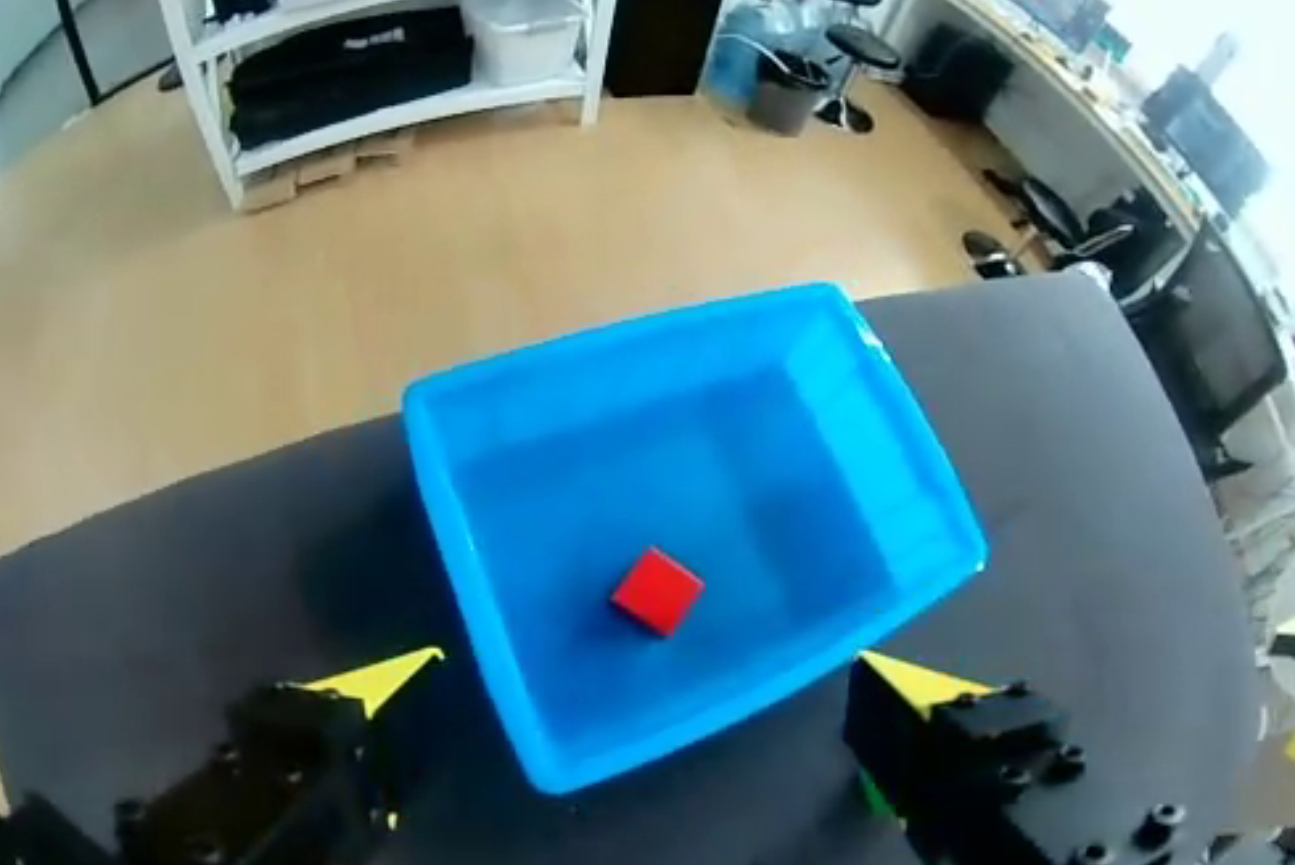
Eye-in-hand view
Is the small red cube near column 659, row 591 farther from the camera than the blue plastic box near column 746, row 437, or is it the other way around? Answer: The blue plastic box
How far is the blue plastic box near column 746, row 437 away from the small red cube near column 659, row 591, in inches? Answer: 4.4 in
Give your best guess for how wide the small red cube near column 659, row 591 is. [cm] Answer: 2.9 cm
